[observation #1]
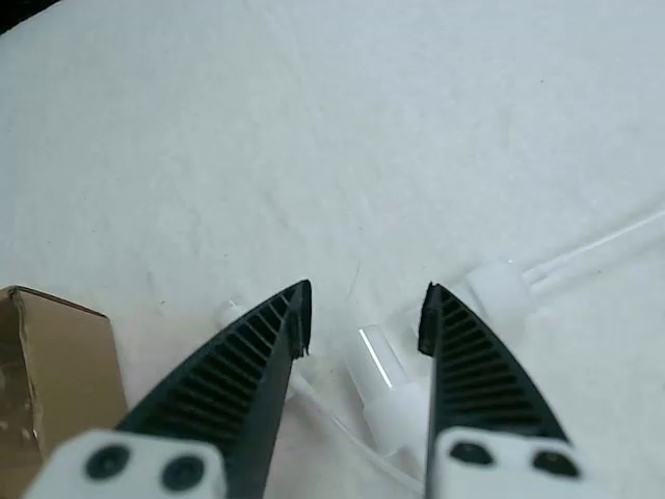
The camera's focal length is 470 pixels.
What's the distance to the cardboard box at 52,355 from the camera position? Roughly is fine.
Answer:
0.17 m
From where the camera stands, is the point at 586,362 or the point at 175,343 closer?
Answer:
the point at 586,362
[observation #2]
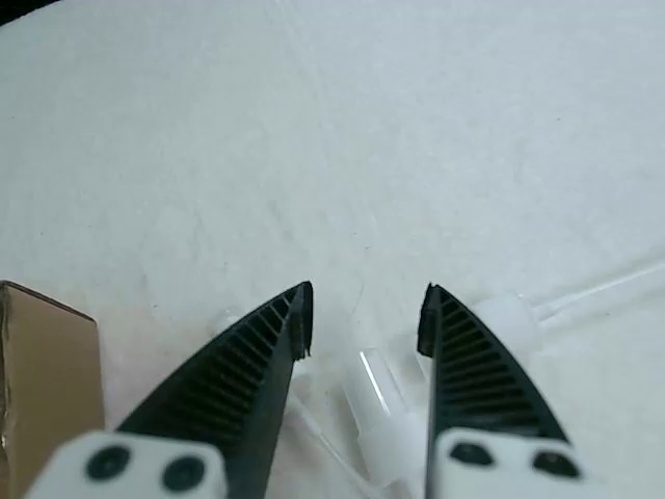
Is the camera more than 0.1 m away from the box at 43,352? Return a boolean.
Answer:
true
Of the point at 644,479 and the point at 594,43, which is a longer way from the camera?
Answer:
the point at 594,43
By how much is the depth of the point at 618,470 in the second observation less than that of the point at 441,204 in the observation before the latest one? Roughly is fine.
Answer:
0.05 m
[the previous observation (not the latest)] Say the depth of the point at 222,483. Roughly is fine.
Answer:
0.07 m
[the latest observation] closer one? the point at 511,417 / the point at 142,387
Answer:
the point at 511,417
